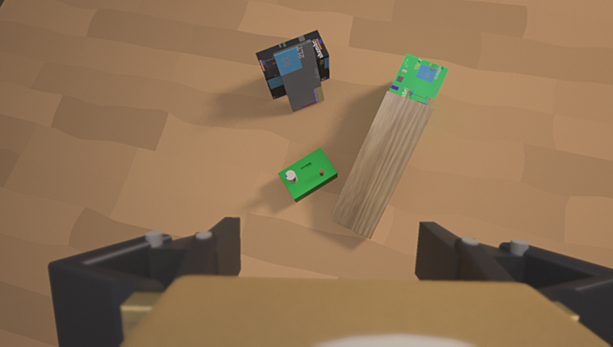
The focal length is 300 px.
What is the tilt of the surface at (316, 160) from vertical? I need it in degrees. 90
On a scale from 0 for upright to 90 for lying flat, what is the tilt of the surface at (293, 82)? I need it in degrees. 26
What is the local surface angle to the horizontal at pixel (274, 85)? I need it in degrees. 90
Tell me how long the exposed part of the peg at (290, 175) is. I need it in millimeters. 22
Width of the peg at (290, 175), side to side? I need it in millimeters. 12
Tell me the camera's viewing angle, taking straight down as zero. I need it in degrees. 16
